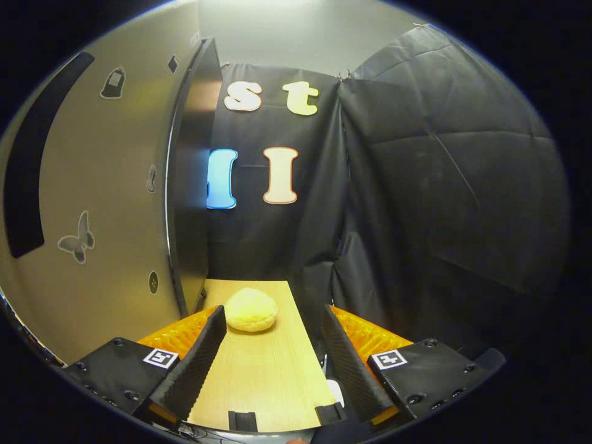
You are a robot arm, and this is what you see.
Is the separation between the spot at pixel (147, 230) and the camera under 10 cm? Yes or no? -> No.
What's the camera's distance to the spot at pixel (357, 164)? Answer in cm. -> About 82.4 cm.
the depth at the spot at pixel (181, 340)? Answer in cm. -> About 7.8 cm.
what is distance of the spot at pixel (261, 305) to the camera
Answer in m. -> About 0.512 m.
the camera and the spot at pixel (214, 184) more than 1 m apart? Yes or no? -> No.
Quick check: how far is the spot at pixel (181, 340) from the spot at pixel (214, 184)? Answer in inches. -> About 30.6 in.
